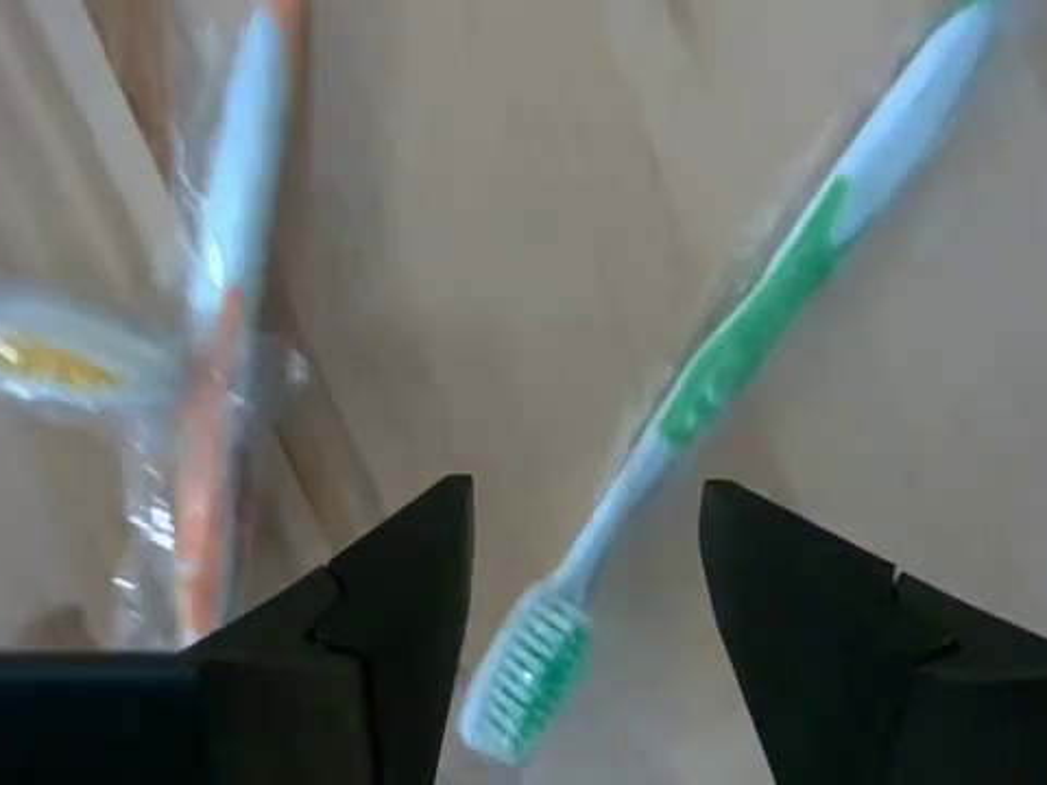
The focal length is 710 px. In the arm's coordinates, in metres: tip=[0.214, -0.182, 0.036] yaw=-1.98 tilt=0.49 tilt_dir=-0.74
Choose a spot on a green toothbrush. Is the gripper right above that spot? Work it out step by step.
Green toothbrush: at (535, 657)
Spot straight below the gripper: (547, 512)
Gap right in the picture ~ -0.002 m
Gap up in the picture ~ -0.029 m
Picture right, in the arm's axes = (cos(yaw), sin(yaw)) = (cos(-1.98), sin(-1.98)) = (-0.398, -0.917)
Picture up, in the arm's axes = (-sin(yaw), cos(yaw)) = (0.917, -0.398)
Move = gap right * picture right + gap up * picture up = -0.002 * (-0.398, -0.917) + (-0.029) * (0.917, -0.398) = (-0.026, 0.013) m
Goal = tip + move = (0.214, -0.182) + (-0.026, 0.013) = (0.188, -0.169) m
Distance to move = sqrt((-0.026)**2 + 0.013**2) = 0.029 m
Lined up (within 0.02 m)? 0.029 >= 0.02, so no
